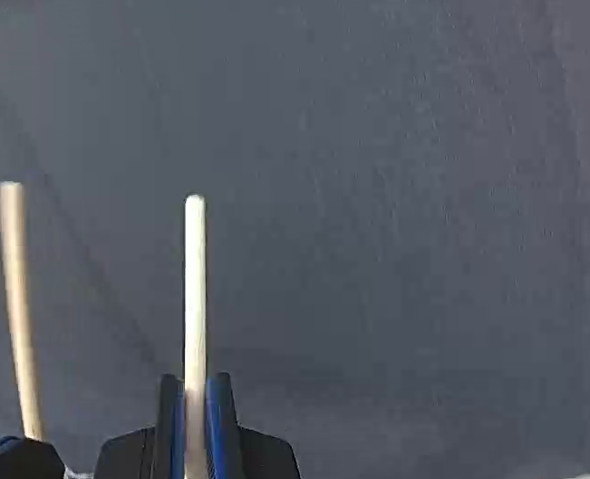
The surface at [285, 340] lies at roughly 24.6 centimeters from the camera.
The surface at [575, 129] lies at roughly 16.8 centimeters from the camera.
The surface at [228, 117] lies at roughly 19.4 centimeters from the camera.
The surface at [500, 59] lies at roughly 16.2 centimeters from the camera.
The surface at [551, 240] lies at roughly 19.1 centimeters from the camera.
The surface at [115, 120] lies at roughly 20.5 centimeters from the camera.
